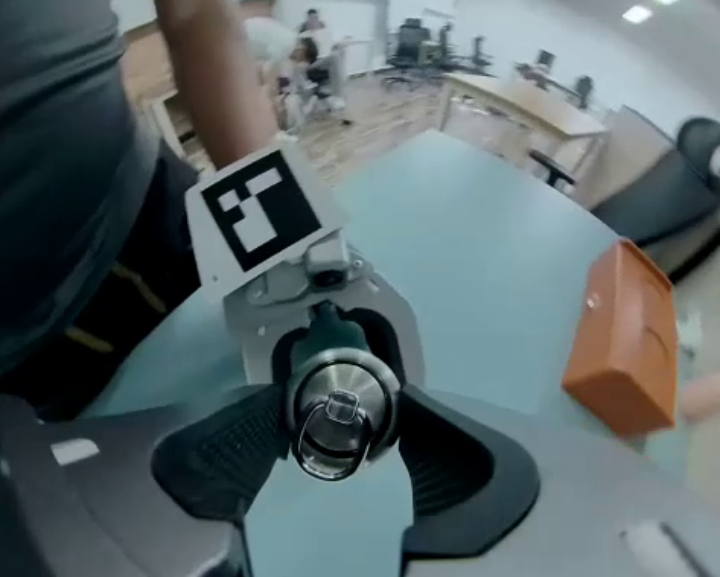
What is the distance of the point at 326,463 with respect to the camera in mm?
90

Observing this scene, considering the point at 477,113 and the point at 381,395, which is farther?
the point at 477,113

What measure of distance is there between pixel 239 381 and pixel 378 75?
205.11 inches

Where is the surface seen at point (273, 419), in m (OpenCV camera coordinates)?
(-0.034, 0.053, 0.082)

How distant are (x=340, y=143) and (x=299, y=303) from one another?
88.97 inches

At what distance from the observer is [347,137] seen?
6.540 ft

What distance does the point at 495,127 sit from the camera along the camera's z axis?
93.32 inches

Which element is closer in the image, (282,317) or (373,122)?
(282,317)

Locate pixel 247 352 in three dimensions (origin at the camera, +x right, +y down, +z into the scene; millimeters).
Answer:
(-73, 43, 137)

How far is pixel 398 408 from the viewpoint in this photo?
0.091 meters

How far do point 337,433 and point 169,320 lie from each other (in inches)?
10.84

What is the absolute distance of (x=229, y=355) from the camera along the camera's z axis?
0.728 feet

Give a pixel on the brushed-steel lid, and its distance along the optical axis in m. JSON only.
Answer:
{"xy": [343, 410], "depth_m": 0.085}

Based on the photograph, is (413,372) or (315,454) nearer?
(315,454)

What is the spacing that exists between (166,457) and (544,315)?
0.365 meters

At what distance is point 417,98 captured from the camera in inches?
108.97

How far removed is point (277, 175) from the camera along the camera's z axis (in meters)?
0.117

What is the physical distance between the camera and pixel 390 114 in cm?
234.1
